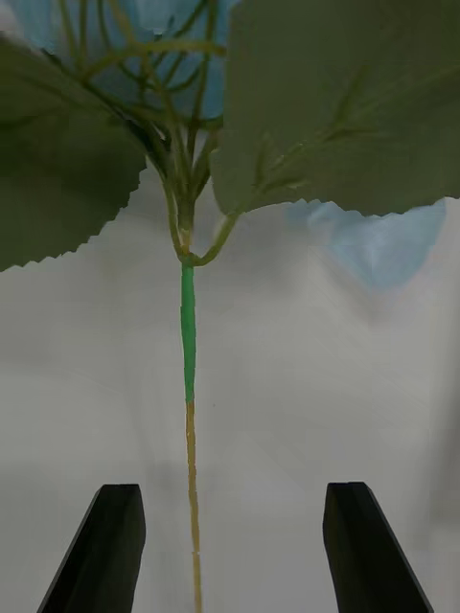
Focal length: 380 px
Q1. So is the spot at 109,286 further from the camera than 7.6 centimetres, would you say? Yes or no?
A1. yes

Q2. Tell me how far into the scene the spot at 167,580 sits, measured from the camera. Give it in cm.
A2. 16.0 centimetres

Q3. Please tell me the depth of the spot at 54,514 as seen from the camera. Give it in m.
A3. 0.145 metres

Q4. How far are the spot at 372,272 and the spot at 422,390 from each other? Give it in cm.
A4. 6.3 centimetres

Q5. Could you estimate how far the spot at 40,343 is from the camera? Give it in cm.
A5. 13.4 centimetres

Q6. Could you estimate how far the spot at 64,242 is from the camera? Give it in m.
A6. 0.129 metres

